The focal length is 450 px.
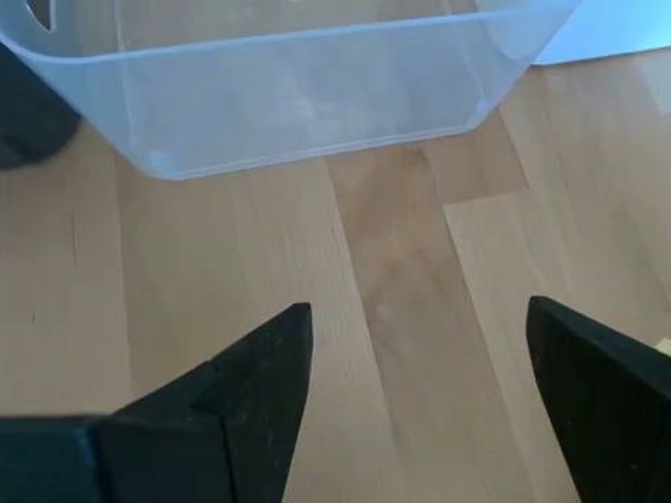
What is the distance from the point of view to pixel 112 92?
0.143 meters

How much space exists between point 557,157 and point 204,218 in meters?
0.173

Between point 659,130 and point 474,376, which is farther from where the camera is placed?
point 659,130

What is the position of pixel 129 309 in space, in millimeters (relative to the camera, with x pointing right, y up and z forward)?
(-81, -23, 186)

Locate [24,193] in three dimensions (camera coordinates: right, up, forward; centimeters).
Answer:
(-13.1, 2.5, 20.3)

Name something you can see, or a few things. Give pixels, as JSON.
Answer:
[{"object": "clear tray", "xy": [304, 84]}]

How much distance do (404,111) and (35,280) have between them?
6.43 inches

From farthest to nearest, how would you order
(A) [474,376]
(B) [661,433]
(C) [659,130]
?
(C) [659,130] > (A) [474,376] > (B) [661,433]

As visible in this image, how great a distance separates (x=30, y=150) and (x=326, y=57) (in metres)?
0.137

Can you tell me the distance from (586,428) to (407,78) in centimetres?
13.1

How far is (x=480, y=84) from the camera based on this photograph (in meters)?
0.181

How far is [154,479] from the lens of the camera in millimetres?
47

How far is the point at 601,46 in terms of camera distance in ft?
0.770

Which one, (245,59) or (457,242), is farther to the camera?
(457,242)

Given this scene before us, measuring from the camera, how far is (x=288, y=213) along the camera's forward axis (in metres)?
0.204

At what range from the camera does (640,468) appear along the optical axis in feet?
0.211

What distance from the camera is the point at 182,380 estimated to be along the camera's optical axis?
71 millimetres

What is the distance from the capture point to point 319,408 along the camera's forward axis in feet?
0.571
